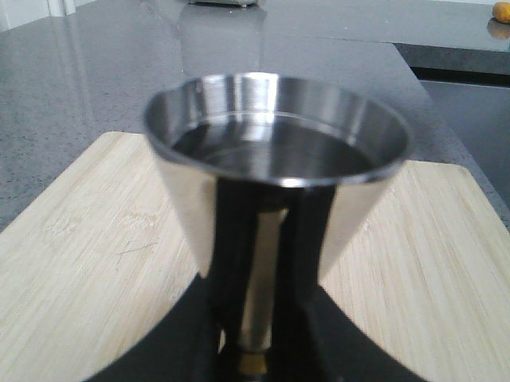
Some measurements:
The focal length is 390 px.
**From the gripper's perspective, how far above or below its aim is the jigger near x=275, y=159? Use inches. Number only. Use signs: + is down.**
-1.7

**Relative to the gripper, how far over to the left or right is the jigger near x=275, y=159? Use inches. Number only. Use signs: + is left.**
-0.2

